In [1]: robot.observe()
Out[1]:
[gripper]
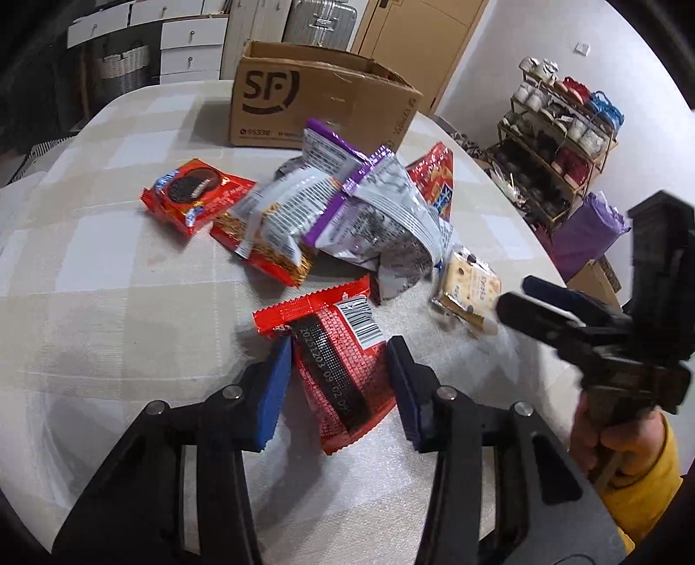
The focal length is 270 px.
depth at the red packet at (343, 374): 11.0cm
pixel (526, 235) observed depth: 35.0cm
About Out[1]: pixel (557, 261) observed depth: 126.8cm
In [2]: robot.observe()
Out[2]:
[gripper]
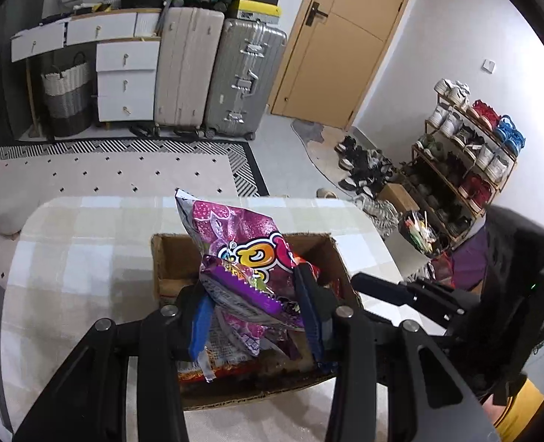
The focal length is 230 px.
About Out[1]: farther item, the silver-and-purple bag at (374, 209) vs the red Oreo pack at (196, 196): the red Oreo pack
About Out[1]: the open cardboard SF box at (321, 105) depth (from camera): 25.0cm
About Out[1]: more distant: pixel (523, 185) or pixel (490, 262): pixel (523, 185)
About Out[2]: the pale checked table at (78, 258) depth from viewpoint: 26.1cm
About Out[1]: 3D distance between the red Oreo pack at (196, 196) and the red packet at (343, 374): 17.6cm
